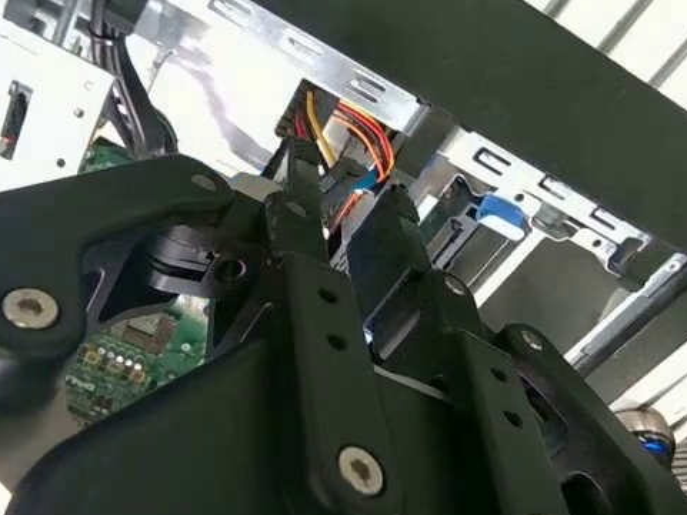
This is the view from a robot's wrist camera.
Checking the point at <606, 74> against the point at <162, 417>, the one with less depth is the point at <162, 417>.
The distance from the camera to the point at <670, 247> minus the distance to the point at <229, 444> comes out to 5.3 inches.
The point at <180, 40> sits 12.5 inches from the camera.
